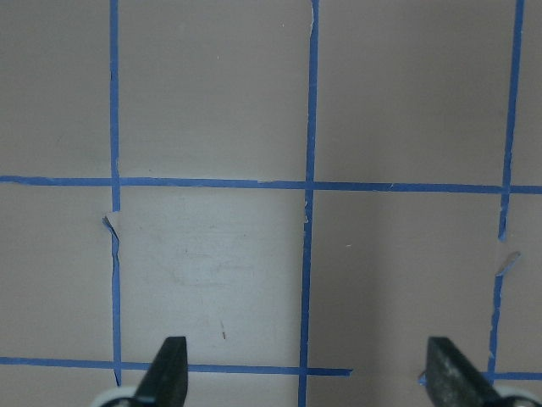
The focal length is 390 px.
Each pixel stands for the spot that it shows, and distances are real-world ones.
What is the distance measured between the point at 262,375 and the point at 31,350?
30.0 centimetres

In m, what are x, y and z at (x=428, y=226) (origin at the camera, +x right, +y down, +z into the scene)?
(0.190, 0.030, 0.484)

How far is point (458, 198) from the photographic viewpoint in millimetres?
481

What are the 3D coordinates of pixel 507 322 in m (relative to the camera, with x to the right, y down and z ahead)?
(0.295, 0.152, 0.495)

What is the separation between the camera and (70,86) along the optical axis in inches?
18.60

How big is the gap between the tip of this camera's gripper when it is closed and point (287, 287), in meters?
0.34

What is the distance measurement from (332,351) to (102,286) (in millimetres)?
304

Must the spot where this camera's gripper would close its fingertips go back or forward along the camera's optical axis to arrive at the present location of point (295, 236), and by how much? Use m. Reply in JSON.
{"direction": "forward", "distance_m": 0.325}

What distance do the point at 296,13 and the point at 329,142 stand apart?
155 millimetres

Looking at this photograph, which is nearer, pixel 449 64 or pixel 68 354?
pixel 449 64

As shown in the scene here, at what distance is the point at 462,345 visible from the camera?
49.8 centimetres

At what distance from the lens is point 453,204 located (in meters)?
0.48

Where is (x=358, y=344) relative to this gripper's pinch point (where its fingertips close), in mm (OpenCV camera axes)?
(95, 122, 338)

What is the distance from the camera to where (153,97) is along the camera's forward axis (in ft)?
1.55

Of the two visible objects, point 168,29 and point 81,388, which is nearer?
point 168,29

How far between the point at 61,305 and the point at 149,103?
0.918 feet

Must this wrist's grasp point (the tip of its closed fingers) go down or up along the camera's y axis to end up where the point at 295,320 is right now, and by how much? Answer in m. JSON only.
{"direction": "down", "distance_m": 0.091}

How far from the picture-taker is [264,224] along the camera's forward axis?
485 millimetres

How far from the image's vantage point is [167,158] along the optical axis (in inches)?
18.85

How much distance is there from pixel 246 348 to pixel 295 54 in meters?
0.37

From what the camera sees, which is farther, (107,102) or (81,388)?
(81,388)

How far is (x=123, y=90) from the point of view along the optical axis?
1.549 feet

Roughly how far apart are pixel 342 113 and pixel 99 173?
1.003 feet

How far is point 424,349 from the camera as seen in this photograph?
0.50 meters

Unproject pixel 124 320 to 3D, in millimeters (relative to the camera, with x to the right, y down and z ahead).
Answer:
(-192, 149, 498)
